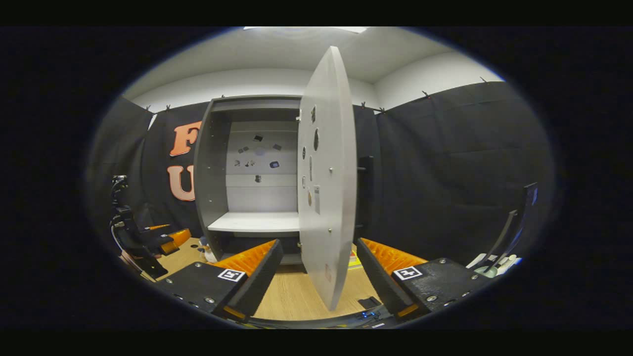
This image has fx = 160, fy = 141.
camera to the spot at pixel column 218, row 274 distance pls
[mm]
66 millimetres or so.

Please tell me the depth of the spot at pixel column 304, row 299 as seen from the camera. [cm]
I'd say 43.7 centimetres.

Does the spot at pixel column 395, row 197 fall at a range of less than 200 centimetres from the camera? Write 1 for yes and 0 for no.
1

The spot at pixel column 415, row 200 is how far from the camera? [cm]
91.5 centimetres.

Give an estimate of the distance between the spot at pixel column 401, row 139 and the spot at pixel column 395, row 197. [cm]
I'd say 49.2 centimetres.

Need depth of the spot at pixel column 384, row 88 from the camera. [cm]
About 182.0 centimetres from the camera.

